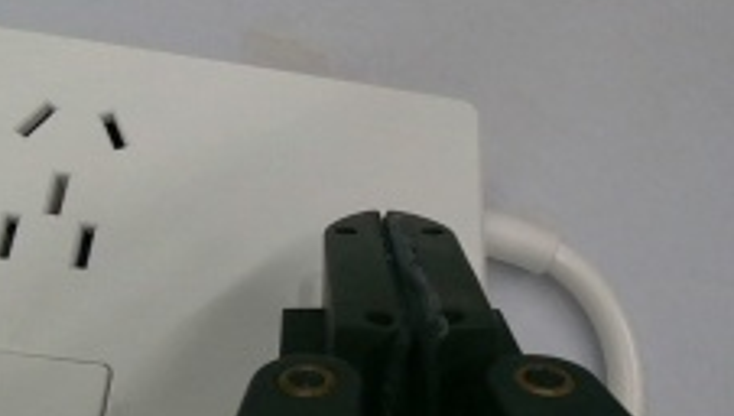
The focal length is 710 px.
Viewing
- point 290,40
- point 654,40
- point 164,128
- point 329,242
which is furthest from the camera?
point 654,40

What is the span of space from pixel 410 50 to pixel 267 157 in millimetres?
64

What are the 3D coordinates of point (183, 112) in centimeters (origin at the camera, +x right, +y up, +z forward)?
(-3.4, 1.7, 13.0)

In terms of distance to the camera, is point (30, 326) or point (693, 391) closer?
point (30, 326)

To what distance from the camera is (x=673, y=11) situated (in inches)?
7.98

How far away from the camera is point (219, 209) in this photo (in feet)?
0.401

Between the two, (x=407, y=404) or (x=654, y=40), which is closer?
(x=407, y=404)

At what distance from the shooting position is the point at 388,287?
0.289 feet

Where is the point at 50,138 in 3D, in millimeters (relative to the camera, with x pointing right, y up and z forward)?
(-56, 12, 122)

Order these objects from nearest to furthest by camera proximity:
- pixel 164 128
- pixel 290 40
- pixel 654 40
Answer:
pixel 164 128
pixel 290 40
pixel 654 40

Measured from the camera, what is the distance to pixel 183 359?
109mm

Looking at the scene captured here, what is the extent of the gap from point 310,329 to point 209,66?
0.220ft

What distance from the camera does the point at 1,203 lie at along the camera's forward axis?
0.115 metres

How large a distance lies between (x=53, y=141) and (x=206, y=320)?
4.3 centimetres

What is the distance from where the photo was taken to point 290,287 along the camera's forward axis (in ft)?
0.388

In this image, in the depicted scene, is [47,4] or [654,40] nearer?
[47,4]

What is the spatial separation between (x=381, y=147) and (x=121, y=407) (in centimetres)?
6.6

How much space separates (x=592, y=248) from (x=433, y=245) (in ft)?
0.258

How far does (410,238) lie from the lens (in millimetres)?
97

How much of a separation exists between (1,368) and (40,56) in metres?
0.059

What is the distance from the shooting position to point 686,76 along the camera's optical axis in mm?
193

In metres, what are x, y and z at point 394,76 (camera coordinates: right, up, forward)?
(0.006, 0.031, 0.173)

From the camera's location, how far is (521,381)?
0.244ft
